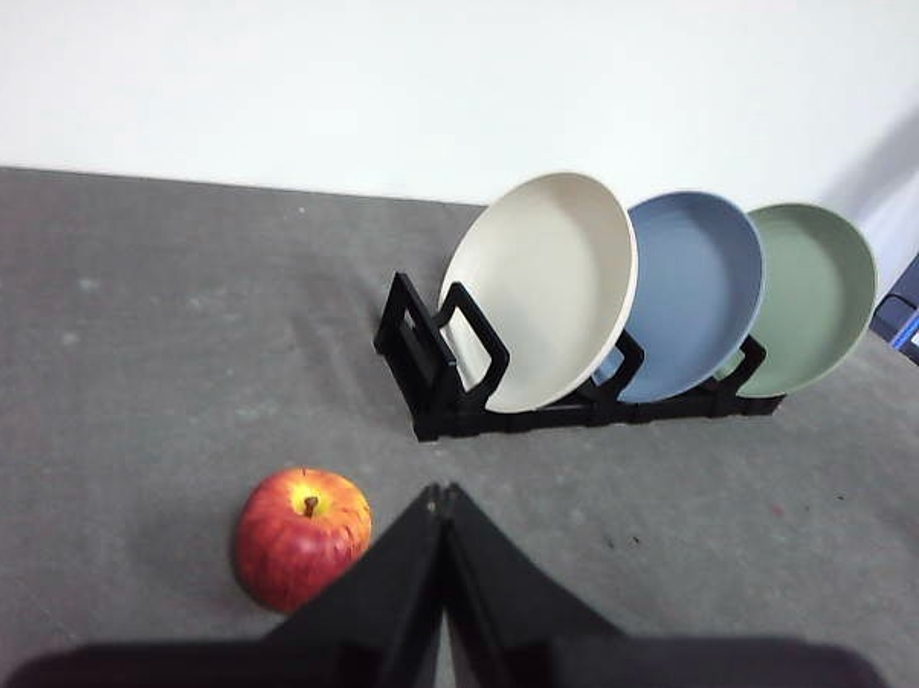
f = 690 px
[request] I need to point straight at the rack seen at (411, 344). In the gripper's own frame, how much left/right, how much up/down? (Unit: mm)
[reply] 24 to the left, 105 down
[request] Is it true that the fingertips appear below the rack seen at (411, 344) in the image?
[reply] Yes
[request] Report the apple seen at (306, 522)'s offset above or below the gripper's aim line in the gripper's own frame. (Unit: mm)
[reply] 130 down
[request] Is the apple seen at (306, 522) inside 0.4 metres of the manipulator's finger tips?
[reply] Yes
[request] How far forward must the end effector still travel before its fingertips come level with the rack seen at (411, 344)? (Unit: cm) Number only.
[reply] 41.0
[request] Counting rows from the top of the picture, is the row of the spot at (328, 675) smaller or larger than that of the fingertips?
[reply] Larger
